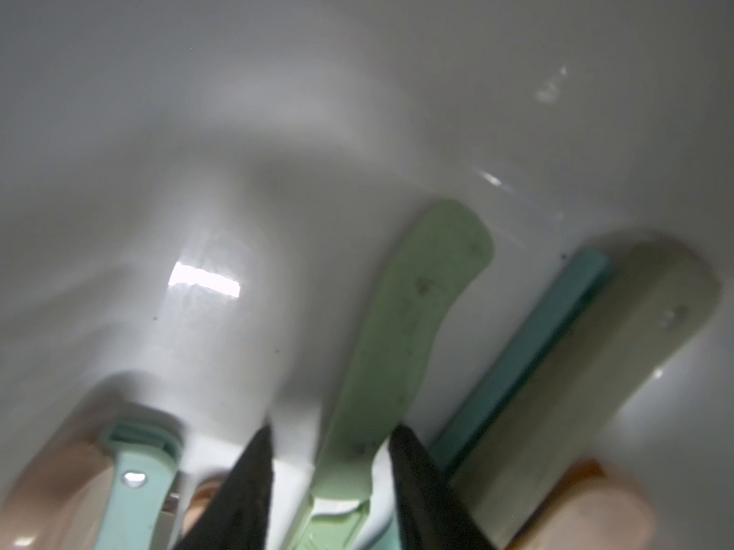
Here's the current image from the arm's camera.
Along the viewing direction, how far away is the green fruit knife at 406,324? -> 78mm
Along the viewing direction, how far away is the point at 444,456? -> 91mm
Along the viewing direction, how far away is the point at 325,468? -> 89mm
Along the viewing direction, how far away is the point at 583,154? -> 69mm
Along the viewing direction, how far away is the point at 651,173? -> 73mm
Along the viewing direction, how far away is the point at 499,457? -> 82mm
